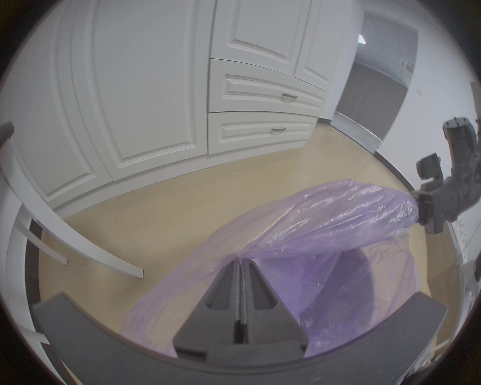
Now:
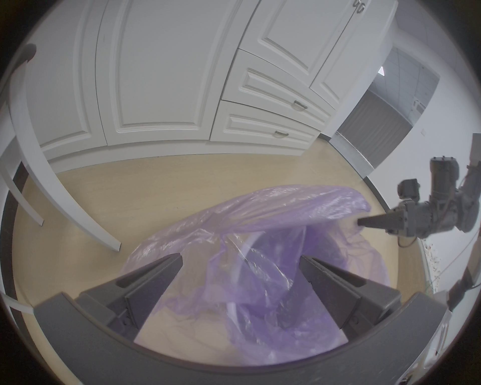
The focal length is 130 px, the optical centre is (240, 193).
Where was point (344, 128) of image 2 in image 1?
[342, 106]
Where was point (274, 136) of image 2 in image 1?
[271, 134]
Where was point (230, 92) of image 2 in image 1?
[215, 103]
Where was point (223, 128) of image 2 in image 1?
[218, 139]
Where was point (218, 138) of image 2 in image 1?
[216, 150]
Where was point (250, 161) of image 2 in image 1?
[254, 165]
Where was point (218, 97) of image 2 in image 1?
[205, 111]
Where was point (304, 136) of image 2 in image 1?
[302, 126]
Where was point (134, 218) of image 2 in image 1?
[152, 245]
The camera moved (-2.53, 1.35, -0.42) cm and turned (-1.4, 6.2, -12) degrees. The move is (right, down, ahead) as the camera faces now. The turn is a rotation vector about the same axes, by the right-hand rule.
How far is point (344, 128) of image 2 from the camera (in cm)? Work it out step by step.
Match in image 1: (342, 106)
Lens distortion: too large to triangulate
Depth ~ 462.7 cm
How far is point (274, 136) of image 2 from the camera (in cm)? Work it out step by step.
Match in image 1: (271, 134)
Lens distortion: small
With the camera's turn undone = (271, 134) rotated by (1.4, -6.2, 12) degrees = (268, 138)
Disparity in x = 268 - 274 = -6 px, too small to triangulate
Depth ~ 67.2 cm
